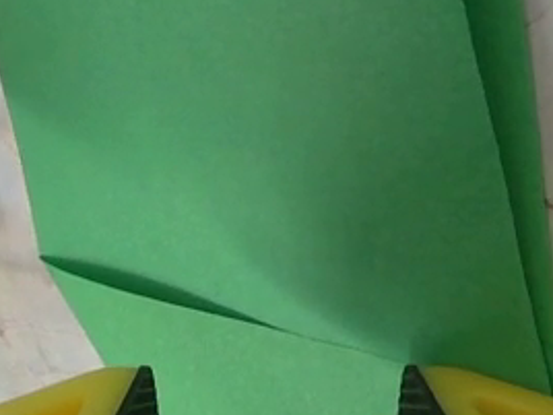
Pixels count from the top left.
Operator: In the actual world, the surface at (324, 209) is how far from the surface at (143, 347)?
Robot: 5.8 centimetres
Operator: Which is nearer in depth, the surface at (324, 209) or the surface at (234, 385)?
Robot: The surface at (324, 209)
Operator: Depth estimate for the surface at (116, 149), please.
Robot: 12.4 centimetres
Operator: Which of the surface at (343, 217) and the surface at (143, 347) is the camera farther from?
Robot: The surface at (143, 347)
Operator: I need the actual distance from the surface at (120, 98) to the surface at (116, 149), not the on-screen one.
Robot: 1.0 centimetres
